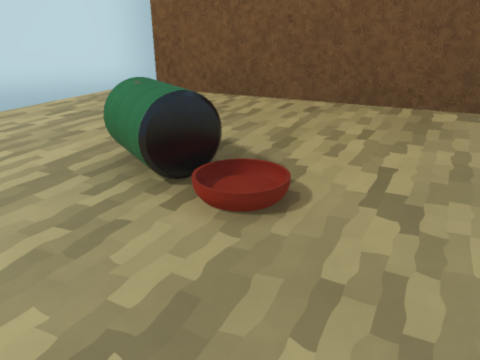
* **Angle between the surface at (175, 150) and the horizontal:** 90°
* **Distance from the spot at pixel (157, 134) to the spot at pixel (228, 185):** 6.8 cm
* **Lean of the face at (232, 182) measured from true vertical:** 90°
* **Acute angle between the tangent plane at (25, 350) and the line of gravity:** 90°
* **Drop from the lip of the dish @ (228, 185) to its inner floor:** 1.2 cm
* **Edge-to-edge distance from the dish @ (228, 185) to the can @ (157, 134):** 1.4 cm
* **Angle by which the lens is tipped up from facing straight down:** 69°
